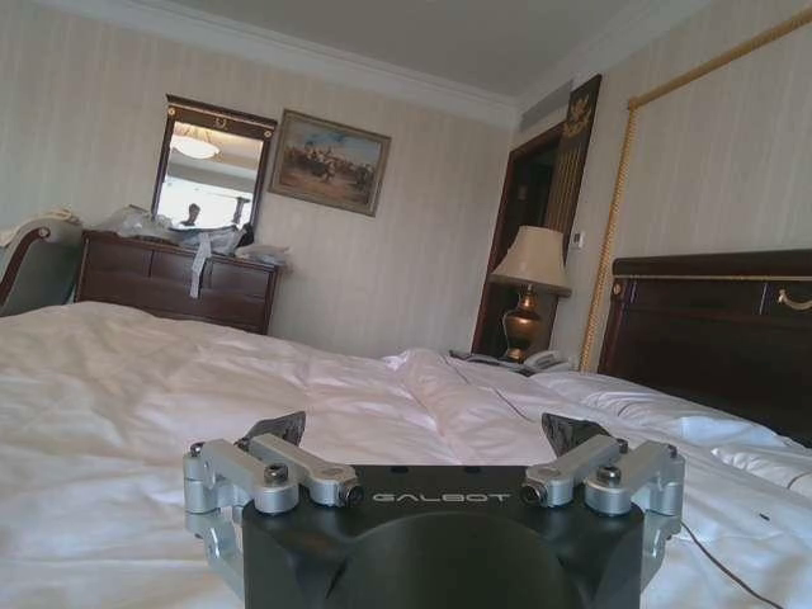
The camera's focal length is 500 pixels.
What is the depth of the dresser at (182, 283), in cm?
297.4
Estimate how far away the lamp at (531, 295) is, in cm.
270.4
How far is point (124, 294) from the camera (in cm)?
304.3
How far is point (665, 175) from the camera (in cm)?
212.5
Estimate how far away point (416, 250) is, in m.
3.891
